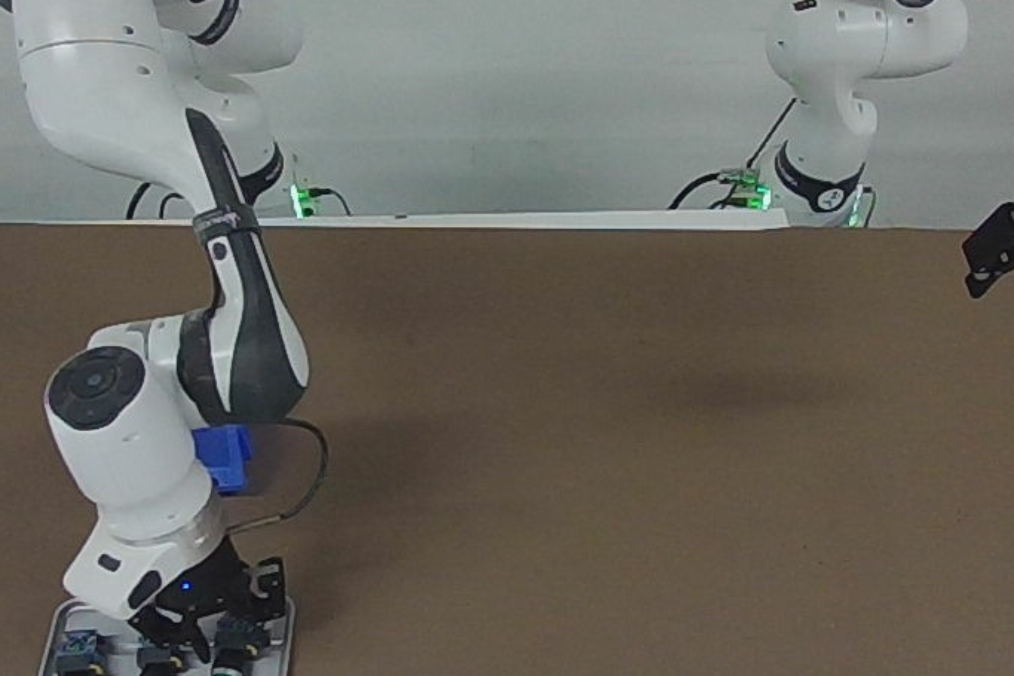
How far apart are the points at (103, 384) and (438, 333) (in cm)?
53.7
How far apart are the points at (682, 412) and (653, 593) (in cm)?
23.3
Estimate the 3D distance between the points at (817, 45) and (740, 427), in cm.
47.5
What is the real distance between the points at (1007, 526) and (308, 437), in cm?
77.9
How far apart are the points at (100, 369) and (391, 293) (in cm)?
55.4
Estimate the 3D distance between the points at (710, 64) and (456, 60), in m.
0.488
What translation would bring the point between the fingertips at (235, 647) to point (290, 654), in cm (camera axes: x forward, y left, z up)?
0.8, -5.1, -0.9
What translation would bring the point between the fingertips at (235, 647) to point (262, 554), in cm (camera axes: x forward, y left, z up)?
7.2, -0.5, 7.8
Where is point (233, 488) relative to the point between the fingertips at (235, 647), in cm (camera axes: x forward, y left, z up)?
9.7, 3.2, 14.6
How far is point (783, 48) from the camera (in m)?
1.131
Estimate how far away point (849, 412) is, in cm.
107.1
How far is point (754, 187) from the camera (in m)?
1.426
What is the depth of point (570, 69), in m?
1.758
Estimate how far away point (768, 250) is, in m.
1.231
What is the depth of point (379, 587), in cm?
94.0
